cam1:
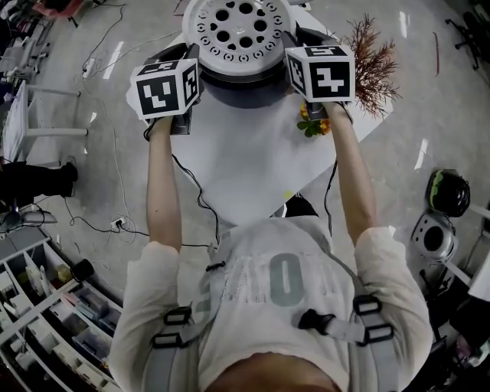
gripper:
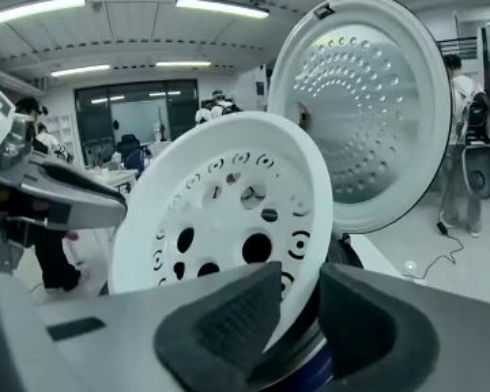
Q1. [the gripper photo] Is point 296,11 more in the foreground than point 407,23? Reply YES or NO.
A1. NO

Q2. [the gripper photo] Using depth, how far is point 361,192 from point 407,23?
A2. approx 162 mm

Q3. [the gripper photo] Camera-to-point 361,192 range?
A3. The depth is 188 mm.

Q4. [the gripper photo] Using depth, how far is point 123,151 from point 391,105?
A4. Approximately 4880 mm.

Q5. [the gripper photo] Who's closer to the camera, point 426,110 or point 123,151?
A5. Point 426,110.

